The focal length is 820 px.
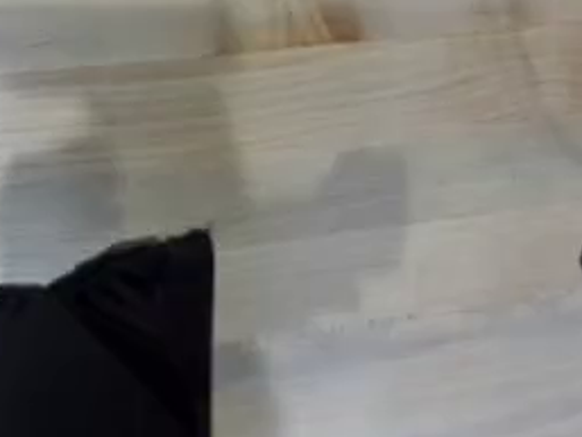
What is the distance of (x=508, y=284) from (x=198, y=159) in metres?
0.17

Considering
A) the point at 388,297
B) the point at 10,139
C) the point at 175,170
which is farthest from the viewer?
the point at 388,297

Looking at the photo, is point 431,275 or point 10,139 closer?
point 10,139

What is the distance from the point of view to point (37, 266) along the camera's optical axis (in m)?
0.37

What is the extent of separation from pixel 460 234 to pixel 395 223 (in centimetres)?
3.6

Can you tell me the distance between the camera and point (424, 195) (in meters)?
0.42

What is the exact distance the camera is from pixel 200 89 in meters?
0.38

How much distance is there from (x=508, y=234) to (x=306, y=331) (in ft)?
0.38

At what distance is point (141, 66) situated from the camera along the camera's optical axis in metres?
0.37

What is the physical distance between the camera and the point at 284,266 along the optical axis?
1.321 feet

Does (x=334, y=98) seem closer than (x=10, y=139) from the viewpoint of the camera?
No

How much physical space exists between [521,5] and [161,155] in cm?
19.4

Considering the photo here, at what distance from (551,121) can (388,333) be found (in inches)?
5.37

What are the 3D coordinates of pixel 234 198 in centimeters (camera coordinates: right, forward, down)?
(-2.7, 39.1, -1.0)

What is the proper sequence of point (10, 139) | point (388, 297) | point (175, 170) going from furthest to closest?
point (388, 297) > point (175, 170) > point (10, 139)

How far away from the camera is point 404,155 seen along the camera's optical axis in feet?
1.35

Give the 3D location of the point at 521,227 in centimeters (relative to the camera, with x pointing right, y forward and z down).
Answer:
(11.7, 43.6, 0.4)

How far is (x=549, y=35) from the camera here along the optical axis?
0.43 m

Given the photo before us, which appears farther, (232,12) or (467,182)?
(467,182)

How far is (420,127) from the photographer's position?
1.354ft

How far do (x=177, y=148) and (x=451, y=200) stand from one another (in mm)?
141

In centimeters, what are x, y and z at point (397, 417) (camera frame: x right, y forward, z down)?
(5.3, 43.1, 10.1)

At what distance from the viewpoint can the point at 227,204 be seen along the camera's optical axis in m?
0.39
